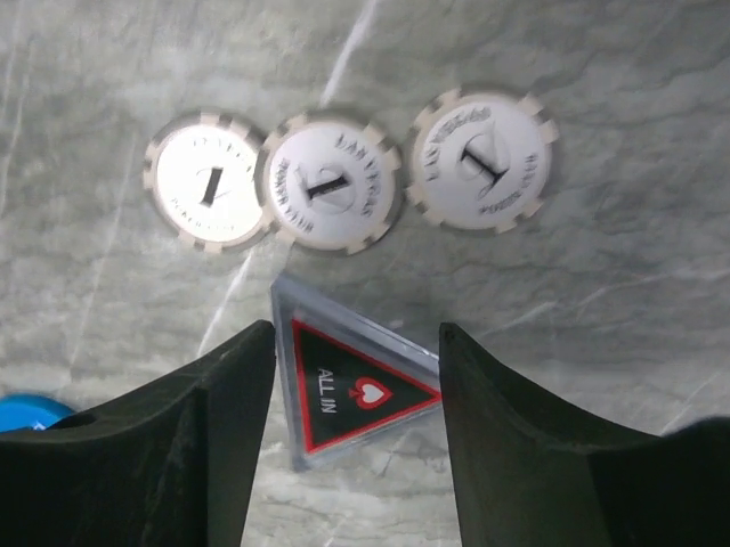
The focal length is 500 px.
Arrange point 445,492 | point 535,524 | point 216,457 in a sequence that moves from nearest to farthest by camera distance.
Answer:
point 535,524, point 216,457, point 445,492

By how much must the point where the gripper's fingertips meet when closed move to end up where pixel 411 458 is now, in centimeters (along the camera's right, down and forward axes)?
(1.9, 4.7, 2.5)

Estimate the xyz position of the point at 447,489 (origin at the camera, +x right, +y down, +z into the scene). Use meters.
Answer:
(0.030, 0.078, 0.178)

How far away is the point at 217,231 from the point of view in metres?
0.145

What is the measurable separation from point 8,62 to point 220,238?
2.85 inches

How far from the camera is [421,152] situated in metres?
0.128

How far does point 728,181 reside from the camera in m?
0.124

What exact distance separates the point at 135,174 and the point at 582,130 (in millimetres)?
123

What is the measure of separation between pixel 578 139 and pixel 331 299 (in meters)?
0.082

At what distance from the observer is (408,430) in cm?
16.9

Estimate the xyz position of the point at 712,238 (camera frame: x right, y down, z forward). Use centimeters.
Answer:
(9.3, -0.9, 13.0)

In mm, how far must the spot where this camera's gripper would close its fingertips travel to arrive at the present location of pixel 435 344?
26

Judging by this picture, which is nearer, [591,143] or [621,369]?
[591,143]

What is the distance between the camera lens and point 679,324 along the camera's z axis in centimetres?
14.1

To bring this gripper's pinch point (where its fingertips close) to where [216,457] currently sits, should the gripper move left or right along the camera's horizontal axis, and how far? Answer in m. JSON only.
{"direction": "left", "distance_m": 0.026}

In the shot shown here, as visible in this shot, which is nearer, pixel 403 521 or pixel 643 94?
pixel 643 94

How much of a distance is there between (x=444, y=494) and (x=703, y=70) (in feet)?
0.502

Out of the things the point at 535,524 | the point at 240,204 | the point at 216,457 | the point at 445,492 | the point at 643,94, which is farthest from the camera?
the point at 445,492

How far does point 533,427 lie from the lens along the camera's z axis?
2.80 inches

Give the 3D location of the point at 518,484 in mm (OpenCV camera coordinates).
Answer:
(20, 28, 65)

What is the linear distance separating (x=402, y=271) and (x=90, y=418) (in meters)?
0.089

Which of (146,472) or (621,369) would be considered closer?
(146,472)

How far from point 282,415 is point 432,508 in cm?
6.7

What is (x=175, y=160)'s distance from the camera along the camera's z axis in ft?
0.450

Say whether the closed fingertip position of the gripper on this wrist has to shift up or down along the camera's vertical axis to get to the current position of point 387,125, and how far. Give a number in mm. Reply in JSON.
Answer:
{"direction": "up", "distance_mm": 56}

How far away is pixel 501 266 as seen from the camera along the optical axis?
0.462ft

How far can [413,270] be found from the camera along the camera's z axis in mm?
144
